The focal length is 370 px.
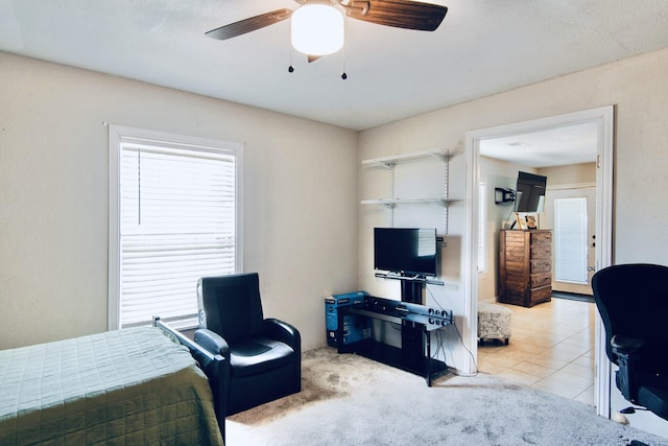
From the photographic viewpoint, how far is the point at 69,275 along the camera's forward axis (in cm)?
274

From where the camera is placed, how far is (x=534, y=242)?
649 centimetres

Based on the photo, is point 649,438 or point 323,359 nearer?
point 649,438

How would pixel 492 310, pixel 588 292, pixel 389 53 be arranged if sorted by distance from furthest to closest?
pixel 588 292
pixel 492 310
pixel 389 53

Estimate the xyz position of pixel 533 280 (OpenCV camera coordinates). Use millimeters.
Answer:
(3467, 996, 6457)

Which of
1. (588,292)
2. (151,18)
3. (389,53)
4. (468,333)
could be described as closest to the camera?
(151,18)

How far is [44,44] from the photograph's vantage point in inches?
94.7

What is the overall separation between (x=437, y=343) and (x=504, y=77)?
2.57 meters

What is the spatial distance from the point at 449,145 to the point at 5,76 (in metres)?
3.59

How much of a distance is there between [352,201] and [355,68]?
207cm

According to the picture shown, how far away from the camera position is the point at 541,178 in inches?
255

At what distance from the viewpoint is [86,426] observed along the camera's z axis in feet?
5.30

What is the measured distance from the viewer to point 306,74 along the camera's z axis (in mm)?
2924

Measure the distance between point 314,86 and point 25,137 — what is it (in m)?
2.14

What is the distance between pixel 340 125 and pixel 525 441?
11.5 feet

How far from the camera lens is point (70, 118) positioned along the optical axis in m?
2.74

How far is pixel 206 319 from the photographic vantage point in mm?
3137

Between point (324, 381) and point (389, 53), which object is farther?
point (324, 381)

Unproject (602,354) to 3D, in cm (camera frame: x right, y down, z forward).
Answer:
(198, 97, 275)

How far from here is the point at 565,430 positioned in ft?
8.32

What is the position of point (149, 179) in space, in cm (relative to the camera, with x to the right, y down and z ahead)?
(-155, -37, 313)

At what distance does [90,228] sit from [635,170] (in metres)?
3.99

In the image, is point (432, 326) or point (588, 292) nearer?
point (432, 326)
